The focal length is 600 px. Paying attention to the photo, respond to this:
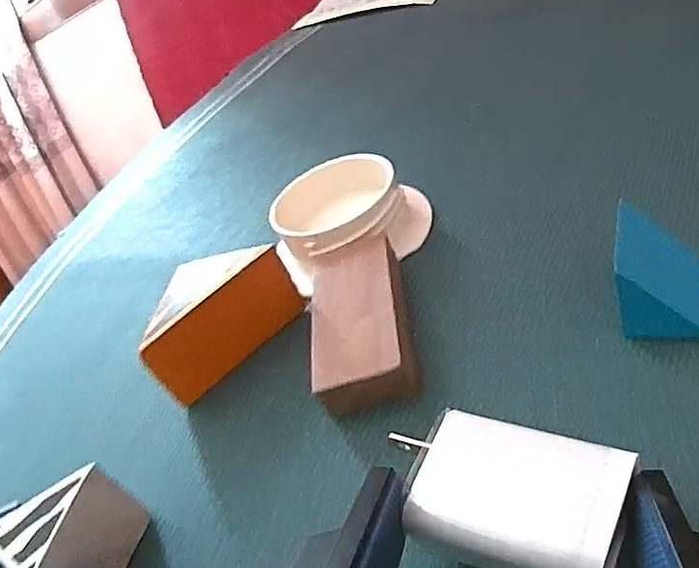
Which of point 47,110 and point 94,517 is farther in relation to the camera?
point 47,110

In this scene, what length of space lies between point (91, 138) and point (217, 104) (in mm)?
1598

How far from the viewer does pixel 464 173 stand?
0.797 ft

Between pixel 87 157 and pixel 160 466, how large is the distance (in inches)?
76.63

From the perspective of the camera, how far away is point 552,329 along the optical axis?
0.542 ft

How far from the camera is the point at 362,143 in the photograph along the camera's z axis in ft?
0.973

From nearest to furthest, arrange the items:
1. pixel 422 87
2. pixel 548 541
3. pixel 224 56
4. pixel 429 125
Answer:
1. pixel 548 541
2. pixel 429 125
3. pixel 422 87
4. pixel 224 56

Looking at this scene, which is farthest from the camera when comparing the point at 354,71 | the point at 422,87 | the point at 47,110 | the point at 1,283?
the point at 1,283

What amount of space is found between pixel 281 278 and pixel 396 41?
265mm

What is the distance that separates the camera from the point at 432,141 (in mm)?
273

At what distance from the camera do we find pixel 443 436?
122mm

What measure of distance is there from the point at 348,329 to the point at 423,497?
69 millimetres

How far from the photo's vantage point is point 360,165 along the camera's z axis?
0.753 ft

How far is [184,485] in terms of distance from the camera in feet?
0.581

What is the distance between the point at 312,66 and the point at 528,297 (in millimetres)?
308

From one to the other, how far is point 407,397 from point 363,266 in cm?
4.7

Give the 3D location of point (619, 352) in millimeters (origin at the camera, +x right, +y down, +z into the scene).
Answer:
(72, 18, 150)

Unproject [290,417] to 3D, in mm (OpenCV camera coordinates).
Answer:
(-19, 40, 180)

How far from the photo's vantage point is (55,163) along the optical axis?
6.027ft

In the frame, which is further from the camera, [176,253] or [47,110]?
[47,110]

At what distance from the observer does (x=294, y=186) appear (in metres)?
0.237

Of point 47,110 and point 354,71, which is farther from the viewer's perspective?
point 47,110

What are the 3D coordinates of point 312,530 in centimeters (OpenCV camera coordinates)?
(-1.2, 6.3, 14.8)
